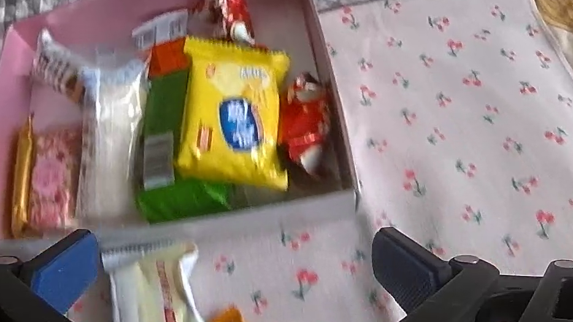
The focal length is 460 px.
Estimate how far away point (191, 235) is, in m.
0.262
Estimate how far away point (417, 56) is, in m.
0.336
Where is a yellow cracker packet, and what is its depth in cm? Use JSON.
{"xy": [230, 127], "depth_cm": 25.0}
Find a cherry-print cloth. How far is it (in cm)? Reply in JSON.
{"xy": [482, 149], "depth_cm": 27.1}
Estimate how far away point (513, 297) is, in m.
0.073
